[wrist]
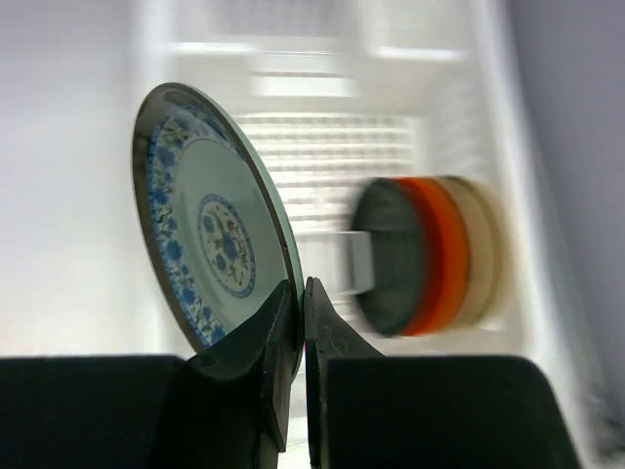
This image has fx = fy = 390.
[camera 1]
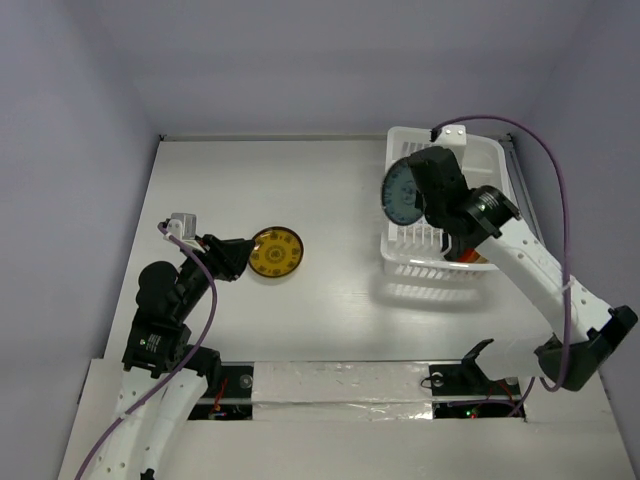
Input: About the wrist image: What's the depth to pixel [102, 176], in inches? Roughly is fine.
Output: 17 inches
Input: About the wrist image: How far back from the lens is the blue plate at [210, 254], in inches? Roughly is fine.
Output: 8 inches
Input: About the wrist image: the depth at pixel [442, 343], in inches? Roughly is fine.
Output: 16 inches
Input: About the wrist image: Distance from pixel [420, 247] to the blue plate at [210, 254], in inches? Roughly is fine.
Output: 7 inches
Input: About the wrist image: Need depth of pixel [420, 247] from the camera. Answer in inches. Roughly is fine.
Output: 12 inches
